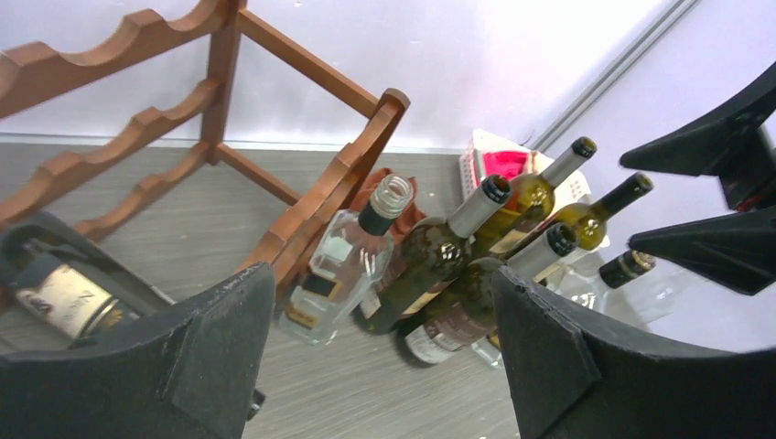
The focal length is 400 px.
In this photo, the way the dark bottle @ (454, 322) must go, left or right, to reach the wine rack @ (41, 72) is left.
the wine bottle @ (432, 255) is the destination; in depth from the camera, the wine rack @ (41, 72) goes farther
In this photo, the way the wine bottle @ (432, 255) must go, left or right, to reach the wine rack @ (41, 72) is left.
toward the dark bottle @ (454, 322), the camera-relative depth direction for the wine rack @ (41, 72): farther
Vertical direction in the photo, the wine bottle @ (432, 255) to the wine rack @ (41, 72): up.
